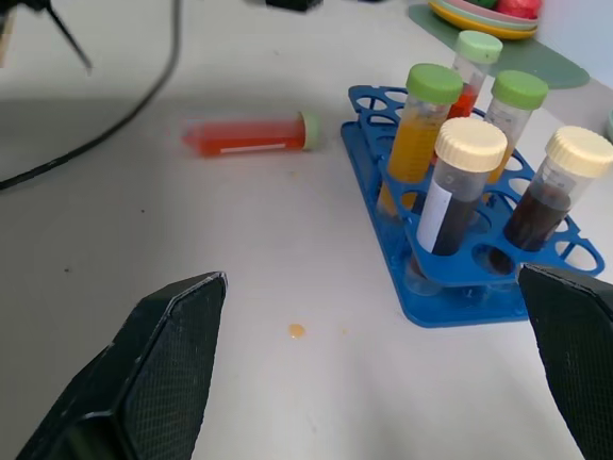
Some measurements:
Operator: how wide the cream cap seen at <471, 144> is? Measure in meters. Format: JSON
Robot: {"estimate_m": 0.032}
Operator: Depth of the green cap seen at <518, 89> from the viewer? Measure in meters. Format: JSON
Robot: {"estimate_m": 0.264}
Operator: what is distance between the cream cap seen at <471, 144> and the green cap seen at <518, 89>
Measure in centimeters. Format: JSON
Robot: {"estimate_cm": 9.5}
